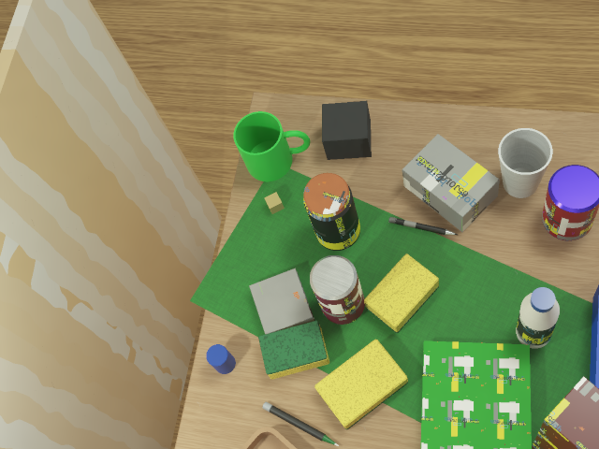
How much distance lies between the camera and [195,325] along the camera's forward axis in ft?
6.442

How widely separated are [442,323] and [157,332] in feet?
2.255

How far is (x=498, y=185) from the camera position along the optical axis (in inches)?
51.11

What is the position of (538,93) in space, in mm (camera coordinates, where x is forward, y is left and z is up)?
(2073, -570, 313)

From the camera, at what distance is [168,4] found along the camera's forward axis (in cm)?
236.8

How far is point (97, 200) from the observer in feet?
4.678

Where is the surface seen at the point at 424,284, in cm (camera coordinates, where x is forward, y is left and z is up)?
(125.9, -18.1, -8.7)

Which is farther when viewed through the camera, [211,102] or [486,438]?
[211,102]

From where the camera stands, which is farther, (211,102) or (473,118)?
(211,102)

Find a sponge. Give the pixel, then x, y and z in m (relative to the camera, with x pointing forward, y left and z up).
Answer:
[361, 383], at (1.223, -0.088, -0.224)

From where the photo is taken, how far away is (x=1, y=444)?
1.205 meters

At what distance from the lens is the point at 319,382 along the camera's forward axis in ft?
4.052

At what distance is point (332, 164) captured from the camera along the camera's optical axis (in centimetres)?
140.3

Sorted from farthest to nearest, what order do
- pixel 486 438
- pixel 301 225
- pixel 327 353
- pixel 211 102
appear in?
pixel 211 102
pixel 301 225
pixel 327 353
pixel 486 438

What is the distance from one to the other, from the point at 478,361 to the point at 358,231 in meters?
0.266

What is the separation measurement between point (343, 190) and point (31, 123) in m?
0.444

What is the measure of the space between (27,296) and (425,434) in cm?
59.1

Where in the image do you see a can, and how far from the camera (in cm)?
(571, 202), 119.4 cm

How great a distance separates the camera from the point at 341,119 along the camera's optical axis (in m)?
1.361
